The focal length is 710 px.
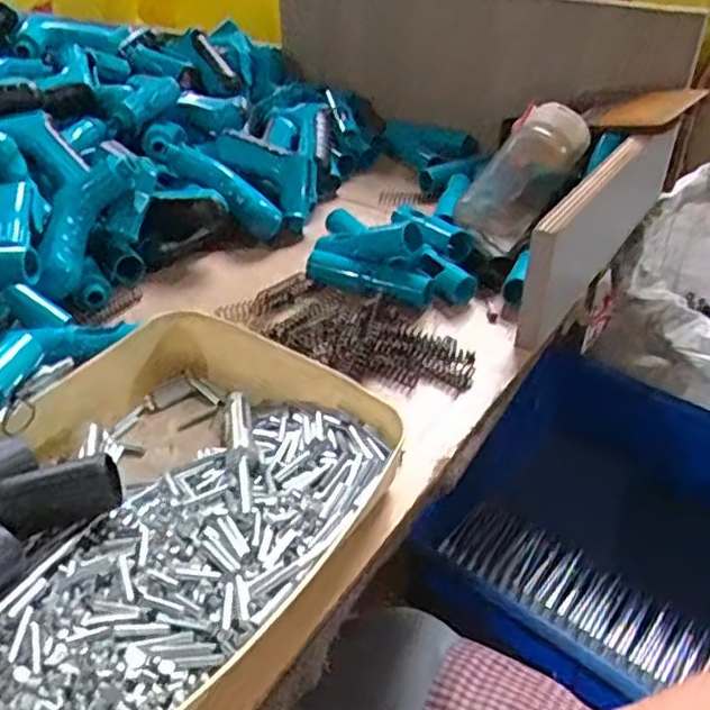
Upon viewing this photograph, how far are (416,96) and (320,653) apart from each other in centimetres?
100.0

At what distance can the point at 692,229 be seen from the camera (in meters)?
0.963

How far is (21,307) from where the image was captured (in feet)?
1.908

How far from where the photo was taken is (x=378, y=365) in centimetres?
56.1

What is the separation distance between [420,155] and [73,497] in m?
0.634

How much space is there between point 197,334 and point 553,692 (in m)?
0.374

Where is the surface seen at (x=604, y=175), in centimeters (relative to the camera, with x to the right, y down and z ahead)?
(22.4, -16.0, 63.3)

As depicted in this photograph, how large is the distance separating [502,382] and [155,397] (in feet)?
0.866

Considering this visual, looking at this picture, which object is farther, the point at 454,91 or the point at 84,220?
the point at 454,91

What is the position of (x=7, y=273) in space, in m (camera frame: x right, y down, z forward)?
(-0.276, -0.065, 0.561)

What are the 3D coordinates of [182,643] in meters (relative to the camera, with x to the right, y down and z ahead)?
(-0.080, 0.133, 0.327)

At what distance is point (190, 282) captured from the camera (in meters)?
0.694

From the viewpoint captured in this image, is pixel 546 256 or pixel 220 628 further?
pixel 546 256

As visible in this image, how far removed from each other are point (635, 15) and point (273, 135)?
423mm

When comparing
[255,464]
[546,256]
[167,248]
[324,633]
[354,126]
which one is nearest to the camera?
[324,633]

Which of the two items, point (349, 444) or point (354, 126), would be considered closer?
point (349, 444)

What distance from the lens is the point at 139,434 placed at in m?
0.493

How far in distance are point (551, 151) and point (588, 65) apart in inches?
11.40

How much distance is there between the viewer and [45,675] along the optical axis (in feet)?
1.044

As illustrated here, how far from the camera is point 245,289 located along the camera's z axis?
2.317ft

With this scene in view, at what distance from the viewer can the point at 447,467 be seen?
0.478m

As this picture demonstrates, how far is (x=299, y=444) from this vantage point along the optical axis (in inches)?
17.88

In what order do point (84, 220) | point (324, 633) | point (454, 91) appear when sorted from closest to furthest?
point (324, 633) → point (84, 220) → point (454, 91)
